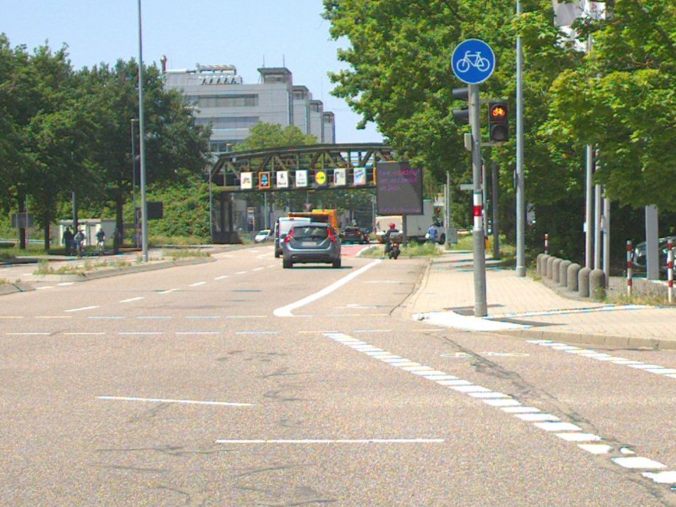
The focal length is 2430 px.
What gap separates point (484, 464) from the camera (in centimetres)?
1371

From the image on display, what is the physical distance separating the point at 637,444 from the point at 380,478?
218cm

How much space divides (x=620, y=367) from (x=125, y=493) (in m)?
9.73

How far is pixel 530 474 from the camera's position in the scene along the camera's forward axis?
1314cm

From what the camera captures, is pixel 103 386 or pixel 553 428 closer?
pixel 553 428

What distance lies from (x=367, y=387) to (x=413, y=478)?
6.48 metres

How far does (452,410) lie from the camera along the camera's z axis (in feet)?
56.6

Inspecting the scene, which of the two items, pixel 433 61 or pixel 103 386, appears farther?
pixel 433 61

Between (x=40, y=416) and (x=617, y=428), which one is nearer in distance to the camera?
(x=617, y=428)

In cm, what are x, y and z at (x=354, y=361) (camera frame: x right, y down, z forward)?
(15, 102, 2313)

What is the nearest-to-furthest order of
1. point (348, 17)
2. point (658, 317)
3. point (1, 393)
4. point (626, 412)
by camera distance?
point (626, 412) < point (1, 393) < point (658, 317) < point (348, 17)

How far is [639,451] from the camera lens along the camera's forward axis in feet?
46.7

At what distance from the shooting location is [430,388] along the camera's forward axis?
64.1 feet

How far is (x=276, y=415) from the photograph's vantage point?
663 inches

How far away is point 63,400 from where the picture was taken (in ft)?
60.8

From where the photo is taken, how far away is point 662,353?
24347 millimetres

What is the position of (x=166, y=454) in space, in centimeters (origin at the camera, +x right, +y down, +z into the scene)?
(-101, 118, 1442)

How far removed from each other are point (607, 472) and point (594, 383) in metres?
6.35

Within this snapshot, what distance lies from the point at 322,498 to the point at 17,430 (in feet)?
13.8

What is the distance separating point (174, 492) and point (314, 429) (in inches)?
136

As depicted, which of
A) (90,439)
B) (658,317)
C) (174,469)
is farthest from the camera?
(658,317)

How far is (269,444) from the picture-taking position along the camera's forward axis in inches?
586

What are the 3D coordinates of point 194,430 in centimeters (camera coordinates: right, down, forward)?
(-93, 114, 1586)
